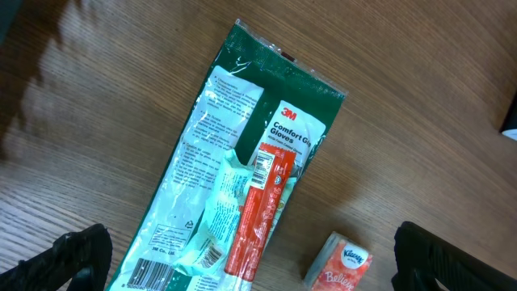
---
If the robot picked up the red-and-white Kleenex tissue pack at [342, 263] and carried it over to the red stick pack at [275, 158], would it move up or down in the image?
up
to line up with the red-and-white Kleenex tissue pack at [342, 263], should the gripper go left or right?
right
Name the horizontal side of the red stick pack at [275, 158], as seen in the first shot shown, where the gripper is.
left
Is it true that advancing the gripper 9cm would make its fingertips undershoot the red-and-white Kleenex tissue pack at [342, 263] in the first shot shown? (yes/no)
yes
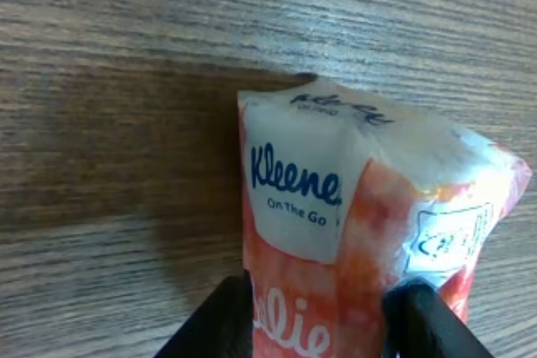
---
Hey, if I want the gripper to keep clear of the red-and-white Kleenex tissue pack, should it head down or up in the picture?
down
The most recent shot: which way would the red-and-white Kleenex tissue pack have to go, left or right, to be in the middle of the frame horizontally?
left
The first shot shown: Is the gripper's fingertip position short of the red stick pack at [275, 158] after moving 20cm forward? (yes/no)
no
